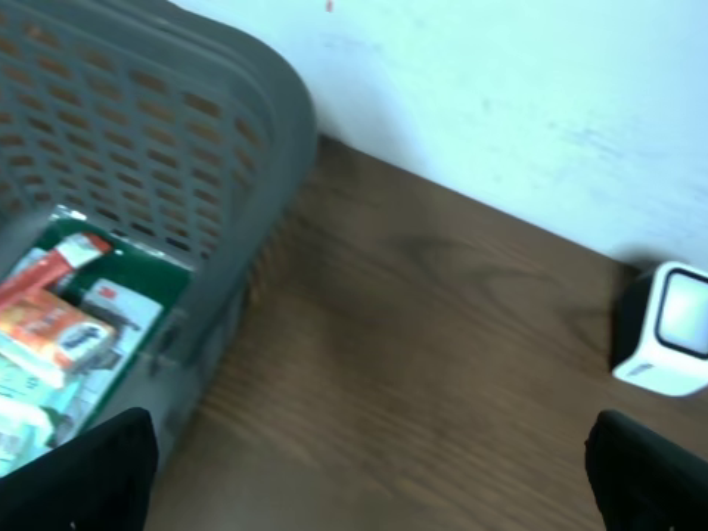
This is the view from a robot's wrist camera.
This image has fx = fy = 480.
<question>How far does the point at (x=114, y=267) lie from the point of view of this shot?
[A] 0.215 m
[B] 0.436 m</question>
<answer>[B]</answer>
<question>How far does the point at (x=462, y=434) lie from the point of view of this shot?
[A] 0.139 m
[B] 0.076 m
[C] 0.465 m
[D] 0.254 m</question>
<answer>[C]</answer>
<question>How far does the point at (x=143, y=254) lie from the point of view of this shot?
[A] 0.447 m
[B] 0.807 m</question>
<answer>[A]</answer>
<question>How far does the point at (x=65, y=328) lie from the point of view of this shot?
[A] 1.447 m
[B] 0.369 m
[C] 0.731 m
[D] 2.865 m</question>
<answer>[B]</answer>
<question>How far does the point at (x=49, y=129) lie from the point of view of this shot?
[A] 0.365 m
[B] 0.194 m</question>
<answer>[A]</answer>
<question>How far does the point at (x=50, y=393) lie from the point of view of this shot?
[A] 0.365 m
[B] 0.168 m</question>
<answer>[A]</answer>
